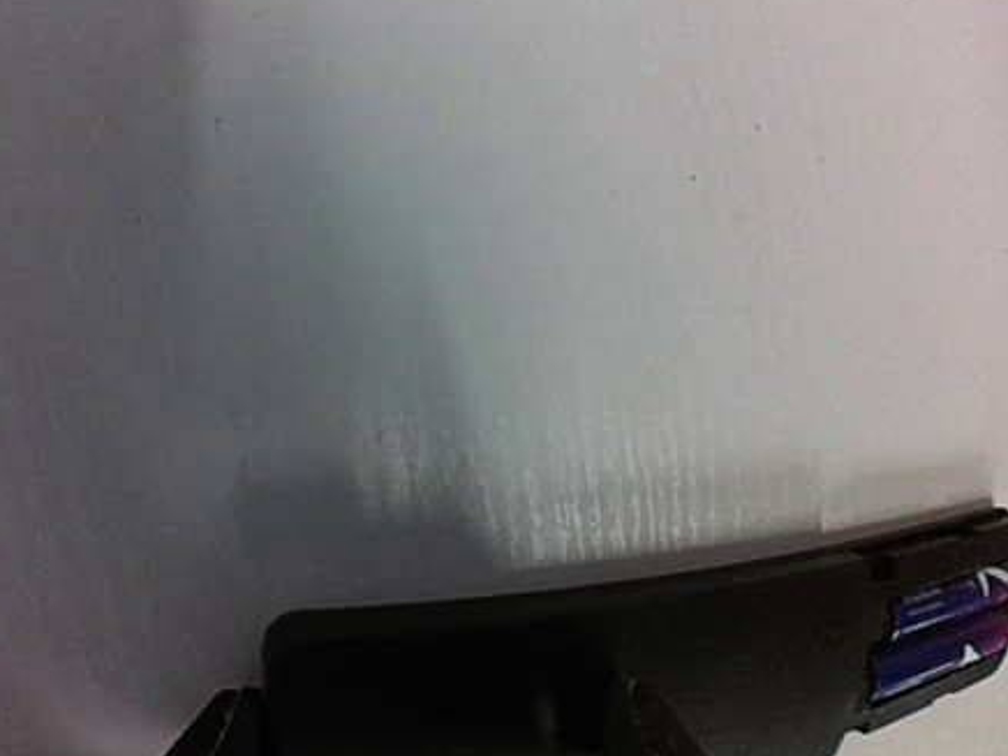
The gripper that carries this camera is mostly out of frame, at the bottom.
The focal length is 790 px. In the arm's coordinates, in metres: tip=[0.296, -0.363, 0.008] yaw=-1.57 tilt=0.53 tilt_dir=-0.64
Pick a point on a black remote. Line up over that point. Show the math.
Black remote: pixel (569, 673)
Going straight down, the gripper lands at: (432, 730)
Error right in the picture ~ 0.017 m
Error up in the picture ~ 0.008 m
Picture right, in the arm's axes = (cos(yaw), sin(yaw)) = (cos(-1.57), sin(-1.57)) = (0.001, -1.000)
Picture up, in the arm's axes = (-sin(yaw), cos(yaw)) = (1.000, 0.001)
Move = error right * picture right + error up * picture up = 0.017 * (0.001, -1.000) + 0.008 * (1.000, 0.001) = (0.008, -0.017) m
New position = tip + move = (0.296, -0.363) + (0.008, -0.017) = (0.304, -0.380) m
Length of the move = sqrt(0.008**2 + (-0.017)**2) = 0.019 m
Already lined up (within 0.02 m)? 0.019 < 0.02, so yes
